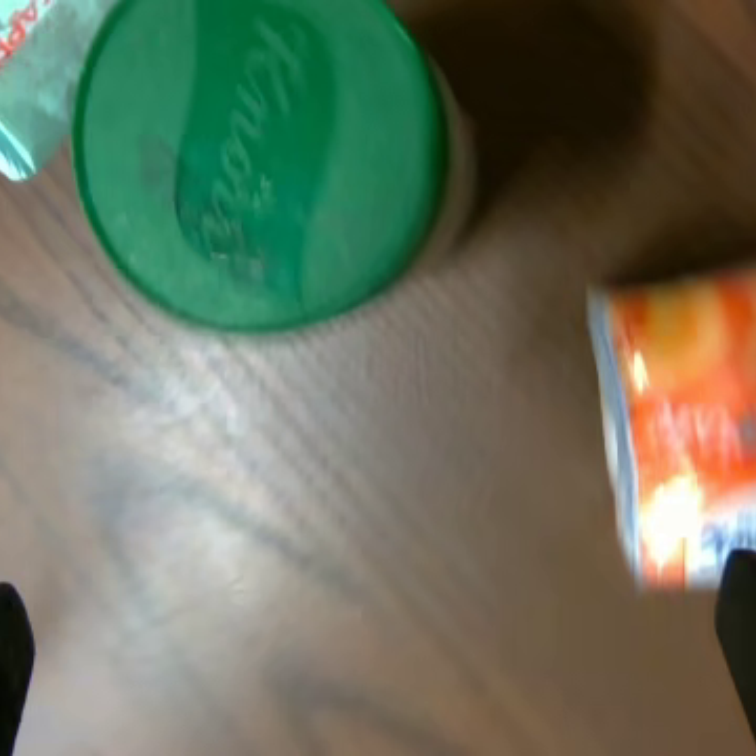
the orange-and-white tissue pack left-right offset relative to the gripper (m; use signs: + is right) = +0.081
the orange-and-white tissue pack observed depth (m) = 0.148
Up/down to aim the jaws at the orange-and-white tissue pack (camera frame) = up
